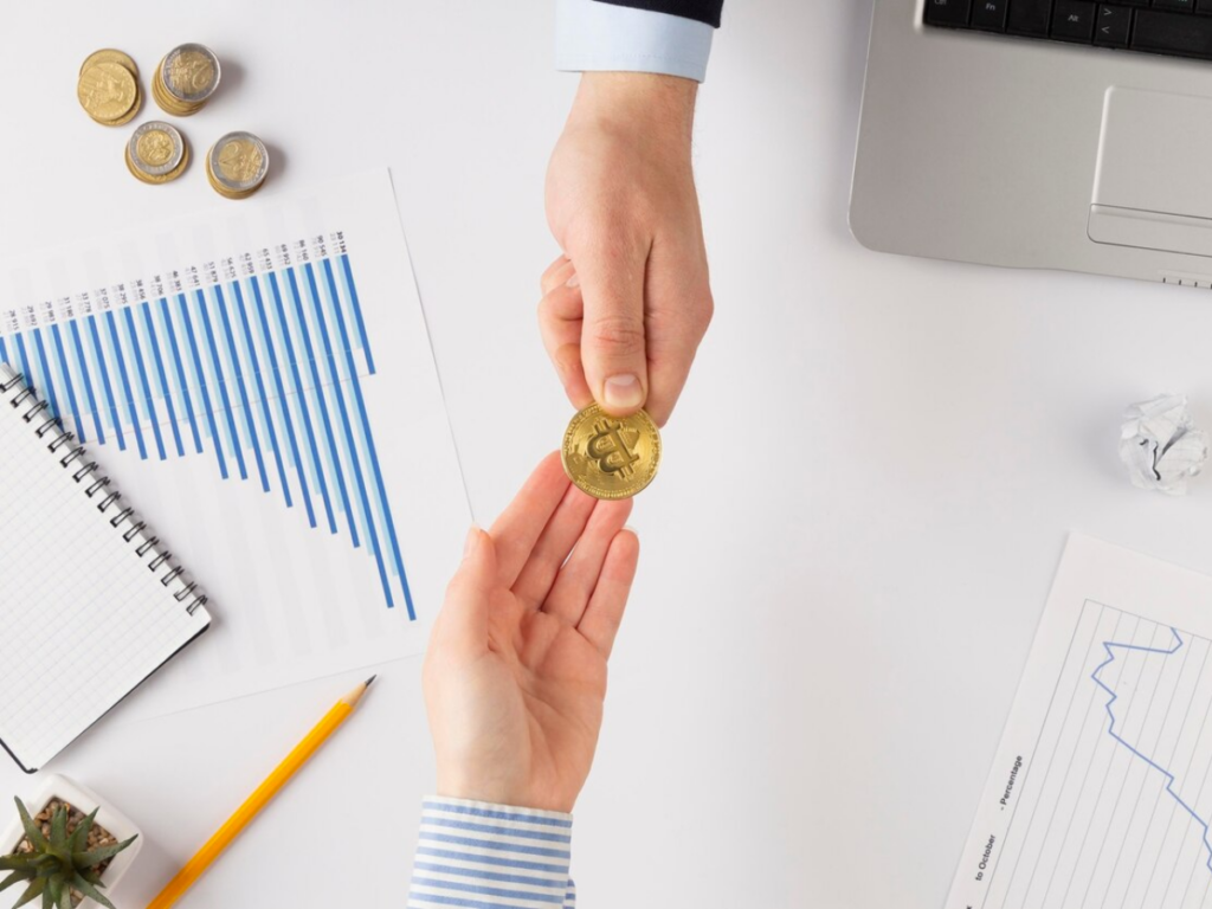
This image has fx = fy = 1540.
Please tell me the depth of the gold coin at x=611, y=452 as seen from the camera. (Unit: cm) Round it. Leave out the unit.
63
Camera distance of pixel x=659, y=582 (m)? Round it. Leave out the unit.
0.67
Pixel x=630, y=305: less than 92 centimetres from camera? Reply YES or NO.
YES.
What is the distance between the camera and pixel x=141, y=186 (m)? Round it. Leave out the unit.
0.67
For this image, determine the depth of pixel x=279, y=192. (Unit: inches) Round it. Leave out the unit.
27
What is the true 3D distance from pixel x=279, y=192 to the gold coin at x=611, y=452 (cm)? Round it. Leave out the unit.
19
